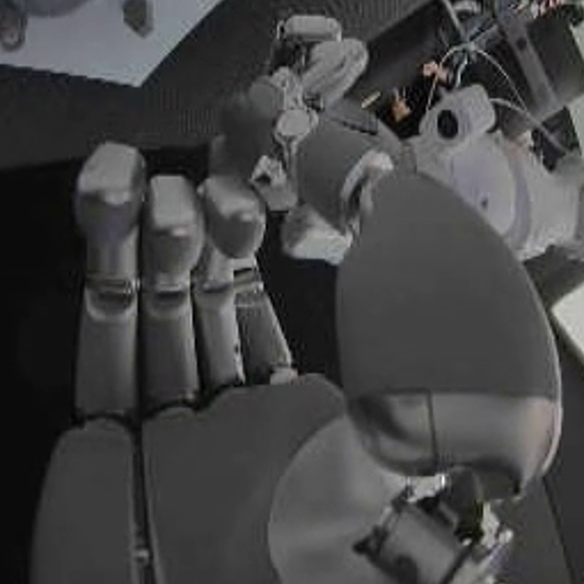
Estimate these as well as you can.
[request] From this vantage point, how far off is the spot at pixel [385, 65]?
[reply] 116.2 cm.
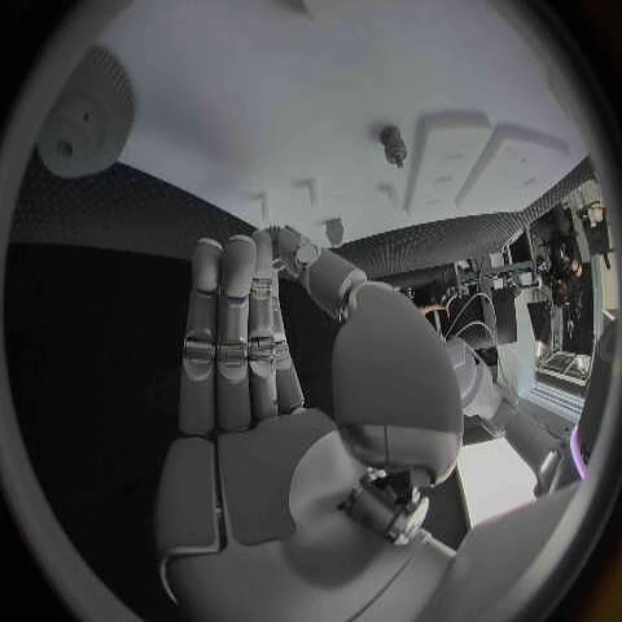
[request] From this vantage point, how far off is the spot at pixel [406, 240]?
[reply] 28.0 cm.
